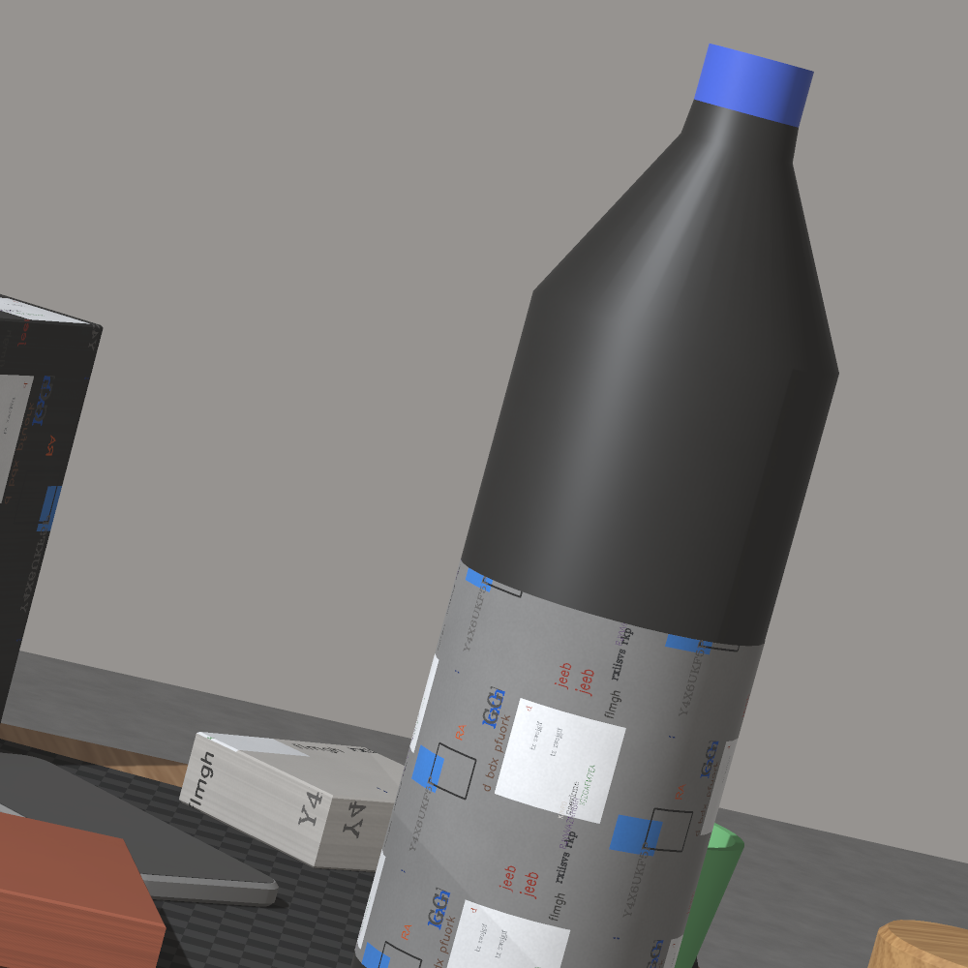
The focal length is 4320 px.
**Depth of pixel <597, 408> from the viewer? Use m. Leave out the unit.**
1.16

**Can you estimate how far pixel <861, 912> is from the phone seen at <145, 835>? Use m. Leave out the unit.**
4.27

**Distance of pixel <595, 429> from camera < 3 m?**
Yes.

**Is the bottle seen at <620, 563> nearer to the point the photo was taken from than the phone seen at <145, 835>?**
Yes.

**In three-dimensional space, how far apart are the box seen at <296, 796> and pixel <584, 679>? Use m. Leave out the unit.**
0.37

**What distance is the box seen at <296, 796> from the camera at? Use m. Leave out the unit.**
1.52

